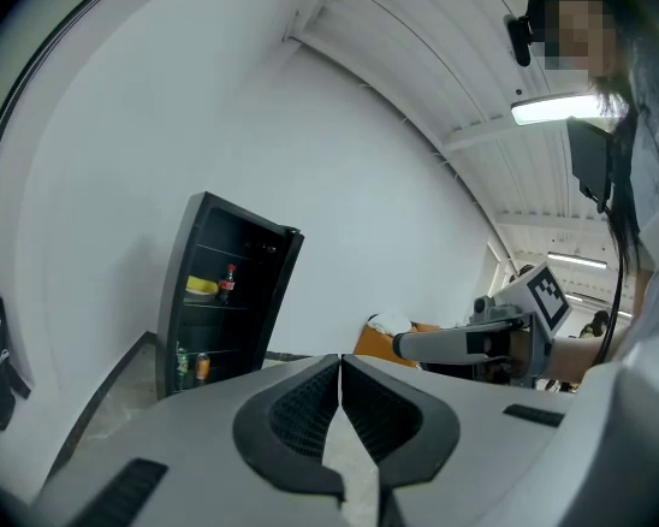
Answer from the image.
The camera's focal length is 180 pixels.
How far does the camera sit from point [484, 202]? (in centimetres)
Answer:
It's 226.8 cm away.
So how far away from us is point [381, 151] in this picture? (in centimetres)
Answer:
Estimated at 157.2 cm.
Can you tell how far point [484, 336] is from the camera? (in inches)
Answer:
It's about 4.4 in away.
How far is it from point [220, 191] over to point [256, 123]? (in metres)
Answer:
Close to 0.582 m.
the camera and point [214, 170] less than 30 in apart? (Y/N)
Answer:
N
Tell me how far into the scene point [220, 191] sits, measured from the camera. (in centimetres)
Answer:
I'd estimate 110.6 cm.
